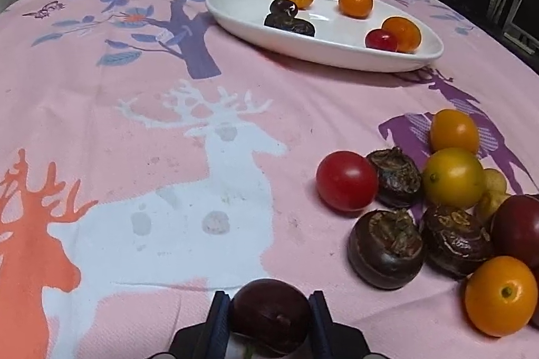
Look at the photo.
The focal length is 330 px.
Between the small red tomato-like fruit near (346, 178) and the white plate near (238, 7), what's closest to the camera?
The small red tomato-like fruit

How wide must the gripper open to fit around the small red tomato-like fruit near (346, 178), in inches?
1.2 inches

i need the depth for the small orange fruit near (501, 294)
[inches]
4.2 inches

